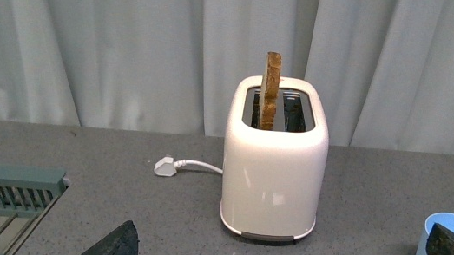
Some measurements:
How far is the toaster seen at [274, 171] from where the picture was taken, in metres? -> It's roughly 0.407 m from the lens.
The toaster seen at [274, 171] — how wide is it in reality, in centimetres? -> Roughly 12.2 cm.
